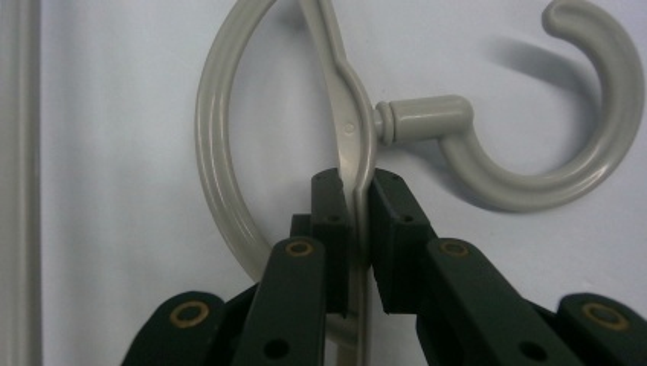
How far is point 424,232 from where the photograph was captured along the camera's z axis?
0.073m

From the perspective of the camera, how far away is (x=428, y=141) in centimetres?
9.5

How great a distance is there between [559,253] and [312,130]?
9.4 cm

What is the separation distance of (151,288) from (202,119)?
6.4 centimetres

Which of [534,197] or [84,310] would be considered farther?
[84,310]

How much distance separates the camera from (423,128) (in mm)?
86

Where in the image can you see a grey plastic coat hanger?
(347, 130)

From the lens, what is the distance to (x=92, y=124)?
121mm

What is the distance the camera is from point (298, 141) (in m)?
0.099

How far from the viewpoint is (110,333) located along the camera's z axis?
0.372 ft

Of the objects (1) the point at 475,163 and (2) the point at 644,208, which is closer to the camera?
(1) the point at 475,163

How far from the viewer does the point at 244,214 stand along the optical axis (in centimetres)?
9.3

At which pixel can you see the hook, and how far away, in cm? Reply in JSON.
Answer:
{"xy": [620, 96], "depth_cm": 9.0}

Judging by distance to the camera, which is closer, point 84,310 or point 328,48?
point 328,48

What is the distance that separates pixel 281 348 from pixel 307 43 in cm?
8.5

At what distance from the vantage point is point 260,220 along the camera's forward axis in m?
0.097

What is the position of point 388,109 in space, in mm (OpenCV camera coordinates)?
(17, -19, 88)

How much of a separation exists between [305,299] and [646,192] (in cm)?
12.9

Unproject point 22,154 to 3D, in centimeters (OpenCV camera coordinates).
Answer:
(-9.0, -0.8, 9.8)
